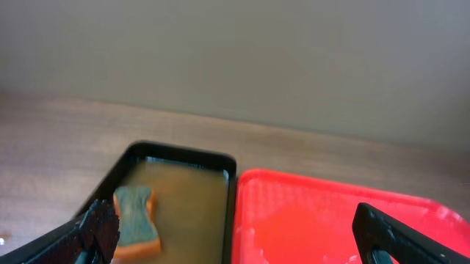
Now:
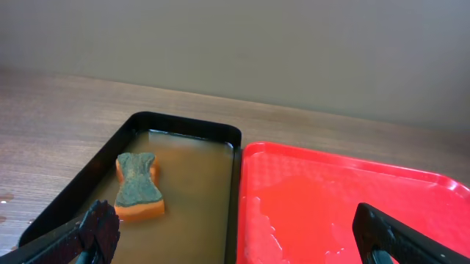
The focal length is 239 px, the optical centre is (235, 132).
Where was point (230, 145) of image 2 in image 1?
[226, 173]
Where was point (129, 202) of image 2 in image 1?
[126, 241]
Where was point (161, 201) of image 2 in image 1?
[157, 239]
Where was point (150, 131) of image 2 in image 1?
[148, 159]
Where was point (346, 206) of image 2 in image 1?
[339, 236]
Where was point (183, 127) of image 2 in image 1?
[180, 155]
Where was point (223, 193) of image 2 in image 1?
[218, 226]
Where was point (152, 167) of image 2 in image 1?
[149, 202]
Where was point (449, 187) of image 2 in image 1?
[441, 213]
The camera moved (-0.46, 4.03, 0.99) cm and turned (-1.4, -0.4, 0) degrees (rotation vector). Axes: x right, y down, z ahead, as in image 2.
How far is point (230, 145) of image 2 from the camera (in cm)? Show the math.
Same point in image 1: (226, 173)
Lens distortion: small
With the camera's turn undone = (226, 173) rotated by (1.4, 0.4, 0) degrees = (228, 167)
Parallax in y = 167 - 145 = 22 px
Pixels from centre = 167 - 132 = 35 px
Depth = (focal length · move down - pixels from centre · move ahead) / parallax = (239 · 4.03 - 35 · 0.99) / 22 = (963.17 - 34.65) / 22 = 928.52 / 22 = 42.2 cm
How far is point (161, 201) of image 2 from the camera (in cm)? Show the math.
Same point in image 1: (157, 239)
Lens distortion: small
With the camera's turn undone = (157, 239) rotated by (1.4, 0.4, 0) degrees = (160, 232)
Parallax in y = 232 - 201 = 31 px
Pixels from centre = 232 - 132 = 100 px
Depth = (focal length · move down - pixels from centre · move ahead) / parallax = (239 · 4.03 - 100 · 0.99) / 31 = (963.17 - 99) / 31 = 864.17 / 31 = 27.9 cm
